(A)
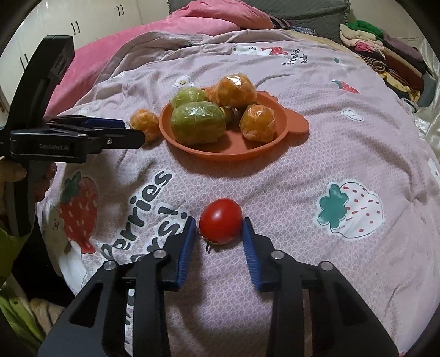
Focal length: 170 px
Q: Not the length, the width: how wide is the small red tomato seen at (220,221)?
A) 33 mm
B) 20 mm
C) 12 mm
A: A
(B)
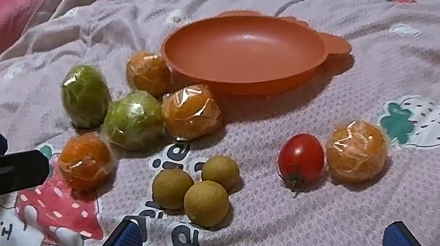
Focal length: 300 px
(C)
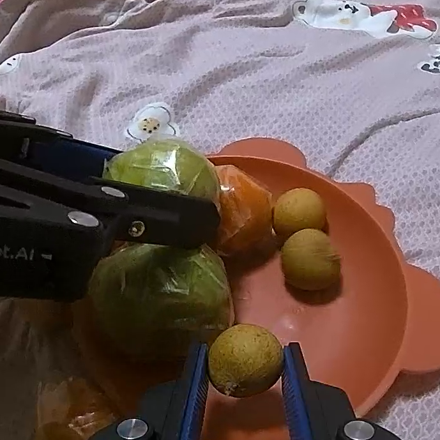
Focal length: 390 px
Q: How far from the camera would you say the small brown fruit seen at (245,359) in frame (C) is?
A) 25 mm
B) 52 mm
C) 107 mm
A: C
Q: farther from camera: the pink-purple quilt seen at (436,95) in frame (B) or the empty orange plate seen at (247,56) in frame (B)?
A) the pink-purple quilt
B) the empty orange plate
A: B
